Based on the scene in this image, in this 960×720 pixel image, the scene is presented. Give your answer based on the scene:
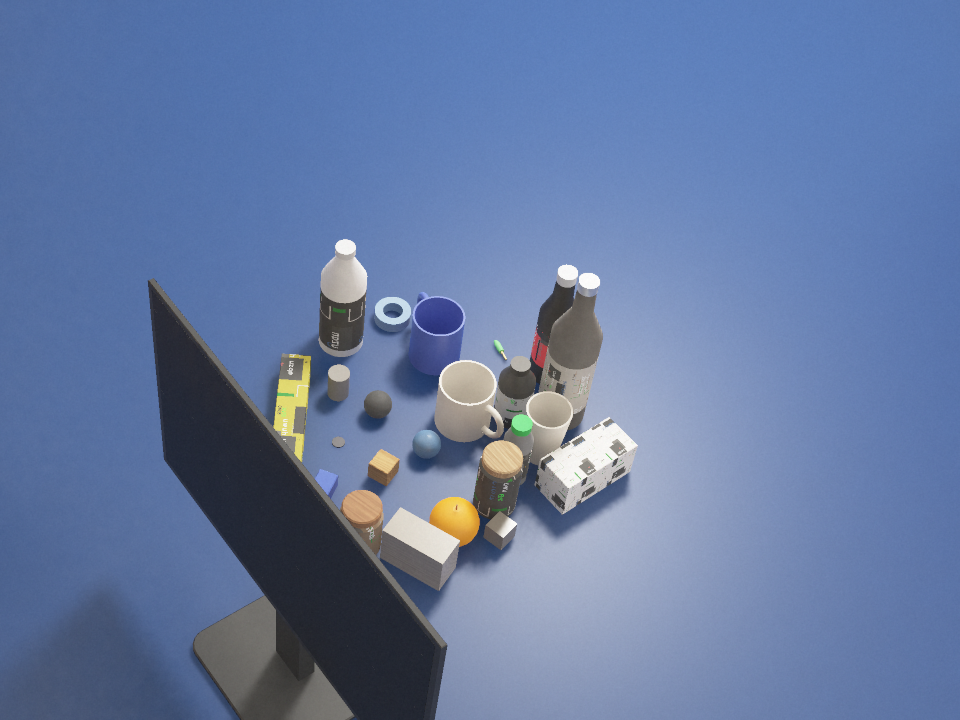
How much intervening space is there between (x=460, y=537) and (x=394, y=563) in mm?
101

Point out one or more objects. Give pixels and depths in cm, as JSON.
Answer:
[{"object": "bottle", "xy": [342, 302], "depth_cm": 237.1}, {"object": "cube", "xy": [500, 530], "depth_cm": 225.8}]

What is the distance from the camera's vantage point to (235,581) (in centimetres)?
219.9

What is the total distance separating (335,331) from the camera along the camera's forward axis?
2.424 metres

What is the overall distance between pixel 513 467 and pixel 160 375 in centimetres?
52.3

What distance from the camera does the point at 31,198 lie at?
2617 millimetres

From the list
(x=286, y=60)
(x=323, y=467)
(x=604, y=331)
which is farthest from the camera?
(x=286, y=60)

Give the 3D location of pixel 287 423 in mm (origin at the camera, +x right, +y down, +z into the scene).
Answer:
(-283, 93, 2328)

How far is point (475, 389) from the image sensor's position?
2417mm

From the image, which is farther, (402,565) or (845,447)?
(845,447)

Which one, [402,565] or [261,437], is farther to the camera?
[402,565]

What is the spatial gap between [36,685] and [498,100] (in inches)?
53.58

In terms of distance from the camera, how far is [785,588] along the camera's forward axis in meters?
2.283

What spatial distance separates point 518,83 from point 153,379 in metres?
0.938

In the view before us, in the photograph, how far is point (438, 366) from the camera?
96.47 inches

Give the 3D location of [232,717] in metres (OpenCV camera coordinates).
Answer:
(-0.323, 0.467, 2.070)

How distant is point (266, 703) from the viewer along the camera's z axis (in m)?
2.076

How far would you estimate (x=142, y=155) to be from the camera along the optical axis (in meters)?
2.707
